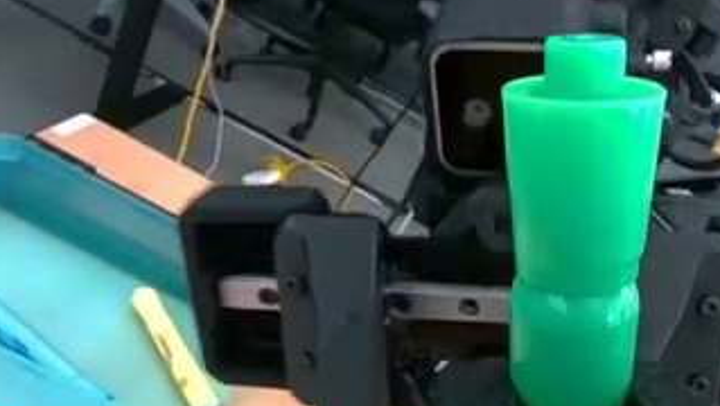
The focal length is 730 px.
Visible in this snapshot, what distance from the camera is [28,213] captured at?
62.4 centimetres

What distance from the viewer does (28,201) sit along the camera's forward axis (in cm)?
62.2

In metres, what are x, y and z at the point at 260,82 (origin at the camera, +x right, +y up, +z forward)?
(-0.350, 0.443, 2.893)

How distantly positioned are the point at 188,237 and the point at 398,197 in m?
2.415

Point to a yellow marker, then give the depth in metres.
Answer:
[177,352], 0.561 metres

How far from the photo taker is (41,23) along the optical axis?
2.635 m

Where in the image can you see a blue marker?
(23, 339)

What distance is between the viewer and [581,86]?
76mm

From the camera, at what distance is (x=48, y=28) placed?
2619 millimetres

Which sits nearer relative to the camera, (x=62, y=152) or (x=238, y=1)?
(x=62, y=152)

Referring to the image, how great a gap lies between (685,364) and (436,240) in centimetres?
7.9

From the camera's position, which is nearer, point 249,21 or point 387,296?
point 387,296

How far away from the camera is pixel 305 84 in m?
3.040

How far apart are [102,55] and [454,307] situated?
8.547 ft

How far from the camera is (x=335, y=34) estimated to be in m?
3.023

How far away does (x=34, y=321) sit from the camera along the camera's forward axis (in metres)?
0.555

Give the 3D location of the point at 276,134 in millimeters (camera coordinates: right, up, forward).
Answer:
(-268, 229, 2624)

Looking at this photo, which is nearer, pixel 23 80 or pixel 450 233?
pixel 450 233

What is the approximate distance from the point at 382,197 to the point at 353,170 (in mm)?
149
